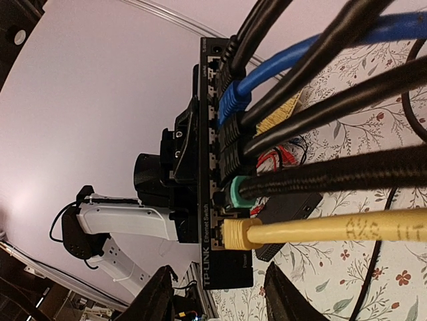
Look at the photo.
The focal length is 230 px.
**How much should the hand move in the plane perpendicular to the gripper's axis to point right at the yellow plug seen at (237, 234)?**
0.7 cm right; 3.1 cm up.

